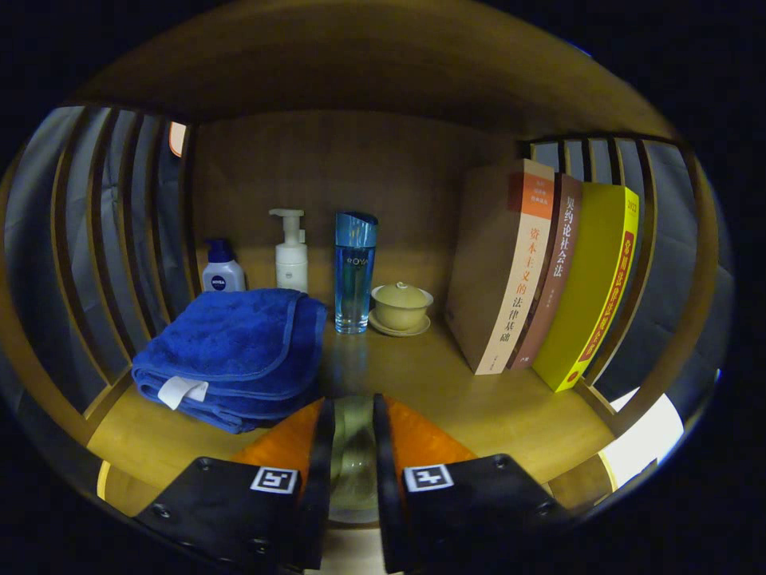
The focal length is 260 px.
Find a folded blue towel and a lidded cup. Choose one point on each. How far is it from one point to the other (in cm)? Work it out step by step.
Folded blue towel: pixel (236, 355), depth ≈ 20.2 cm
Lidded cup: pixel (401, 307), depth ≈ 32.9 cm
Offset across the image ≈ 16.7 cm
Depth offset = 32.9 - 20.2 = 12.7 cm
Straight-line distance = √(offset across the image² + depth offset²) = √(16.7² + 12.7²) = 21.0 cm
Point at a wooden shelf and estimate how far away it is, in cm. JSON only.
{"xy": [472, 399], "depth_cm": 23.9}
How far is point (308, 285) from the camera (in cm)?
40.5
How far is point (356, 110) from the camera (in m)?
0.290
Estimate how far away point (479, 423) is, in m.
0.204
